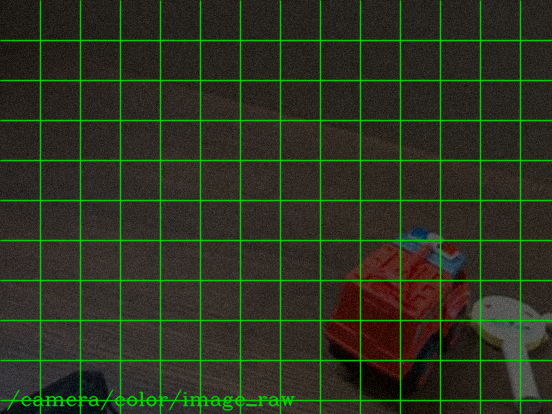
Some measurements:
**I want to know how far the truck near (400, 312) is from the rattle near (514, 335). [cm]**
11.8 cm.

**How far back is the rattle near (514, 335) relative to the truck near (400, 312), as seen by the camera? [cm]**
6.8 cm.

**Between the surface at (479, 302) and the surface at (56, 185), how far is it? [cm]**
31.8 cm.

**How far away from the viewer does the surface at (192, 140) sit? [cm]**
55.6 cm.

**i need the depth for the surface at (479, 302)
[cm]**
38.7 cm.

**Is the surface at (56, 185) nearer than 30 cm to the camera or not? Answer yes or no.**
No.

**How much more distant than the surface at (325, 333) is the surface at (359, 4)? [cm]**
22.9 cm.

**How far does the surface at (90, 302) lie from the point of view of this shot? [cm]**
36.3 cm.

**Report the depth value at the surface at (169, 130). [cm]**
56.8 cm.

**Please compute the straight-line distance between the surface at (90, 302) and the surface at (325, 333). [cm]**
13.8 cm.

